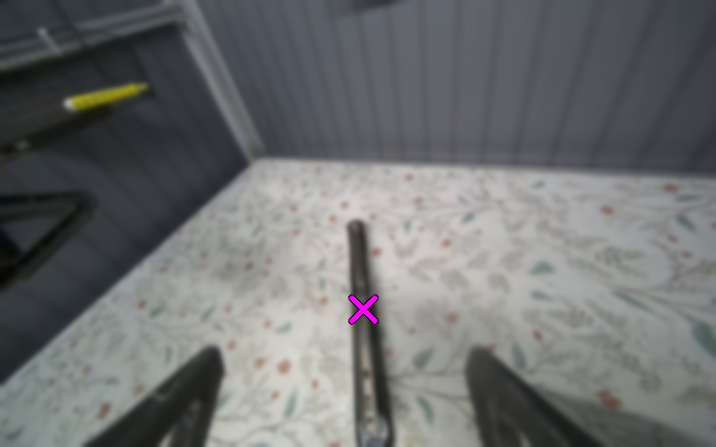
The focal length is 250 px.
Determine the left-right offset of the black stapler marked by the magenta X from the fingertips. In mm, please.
26 mm right

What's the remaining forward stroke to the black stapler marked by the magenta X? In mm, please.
172 mm

